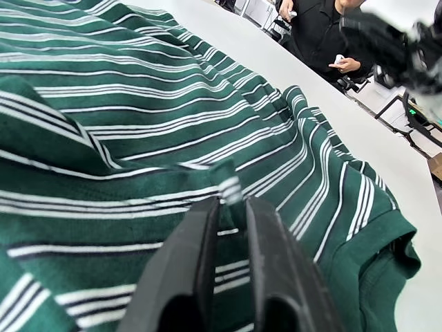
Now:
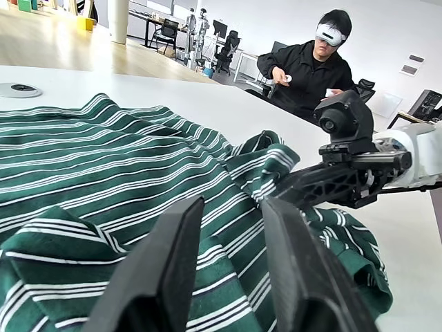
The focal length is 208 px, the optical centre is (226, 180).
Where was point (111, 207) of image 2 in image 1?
[99, 108]
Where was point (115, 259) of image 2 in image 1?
[107, 175]
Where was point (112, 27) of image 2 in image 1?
out of view
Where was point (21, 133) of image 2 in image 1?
out of view
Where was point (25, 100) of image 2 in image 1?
out of view
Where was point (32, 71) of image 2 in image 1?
out of view
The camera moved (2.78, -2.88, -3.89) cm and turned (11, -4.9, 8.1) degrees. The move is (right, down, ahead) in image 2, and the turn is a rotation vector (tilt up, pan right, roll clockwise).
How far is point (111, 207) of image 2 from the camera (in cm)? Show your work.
Match in image 1: (99, 108)
Lens distortion: small
Without the rotation = (99, 108) rotated by (-11, 4.9, -8.1) degrees = (121, 168)
Disparity in y = 168 − 207 = -39 px
Pixels from centre = 168 − 180 = -12 px
Depth = (focal length × move down − pixels from centre × move ahead) / disparity = (208 × (-2.88) − (-12) × (-3.89)) / (-39) = (-599.04 − 46.68) / (-39) = -645.72 / (-39) = 16.6 cm
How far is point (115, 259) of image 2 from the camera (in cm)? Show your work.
Match in image 1: (107, 175)
Lens distortion: small
Without the rotation = (107, 175) rotated by (-11, 4.9, -8.1) degrees = (131, 230)
Disparity in y = 230 − 259 = -29 px
Pixels from centre = 230 − 180 = 50 px
Depth = (focal length × move down − pixels from centre × move ahead) / disparity = (208 × (-2.88) − 50 × (-3.89)) / (-29) = (-599.04 − (-194.5)) / (-29) = -404.54 / (-29) = 13.9 cm
